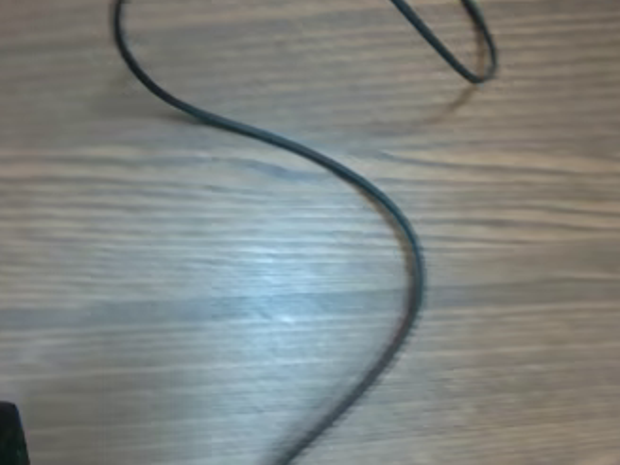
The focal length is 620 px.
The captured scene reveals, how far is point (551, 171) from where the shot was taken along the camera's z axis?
33.9 cm

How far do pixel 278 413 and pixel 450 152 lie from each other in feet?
0.529

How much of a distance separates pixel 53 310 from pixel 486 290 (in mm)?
206

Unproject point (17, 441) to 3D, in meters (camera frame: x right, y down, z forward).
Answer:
(-0.045, 0.032, 0.096)

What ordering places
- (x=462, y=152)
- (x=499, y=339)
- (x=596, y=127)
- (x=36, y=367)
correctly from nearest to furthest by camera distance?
(x=36, y=367) < (x=499, y=339) < (x=462, y=152) < (x=596, y=127)

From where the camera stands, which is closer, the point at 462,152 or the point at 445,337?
the point at 445,337

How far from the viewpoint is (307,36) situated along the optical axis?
0.327m

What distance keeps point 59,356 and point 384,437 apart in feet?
0.488

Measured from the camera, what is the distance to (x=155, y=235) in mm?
286

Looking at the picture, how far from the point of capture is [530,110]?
1.135 feet

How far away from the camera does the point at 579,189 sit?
0.340m

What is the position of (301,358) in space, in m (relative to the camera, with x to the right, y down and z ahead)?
(-0.004, 0.058, 0.286)

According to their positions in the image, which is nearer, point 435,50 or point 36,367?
point 36,367

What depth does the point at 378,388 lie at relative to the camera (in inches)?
11.45

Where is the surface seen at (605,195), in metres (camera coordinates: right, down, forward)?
(0.169, -0.021, 0.343)

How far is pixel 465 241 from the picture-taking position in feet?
1.043

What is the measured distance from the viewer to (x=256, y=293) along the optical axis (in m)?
0.289

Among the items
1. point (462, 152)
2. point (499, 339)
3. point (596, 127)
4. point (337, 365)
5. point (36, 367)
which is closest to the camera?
point (36, 367)

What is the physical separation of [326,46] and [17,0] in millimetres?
152

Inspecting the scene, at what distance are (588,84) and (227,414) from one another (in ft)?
0.912

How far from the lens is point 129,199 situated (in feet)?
0.942

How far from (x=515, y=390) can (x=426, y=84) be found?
0.168 m

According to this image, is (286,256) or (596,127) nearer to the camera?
(286,256)
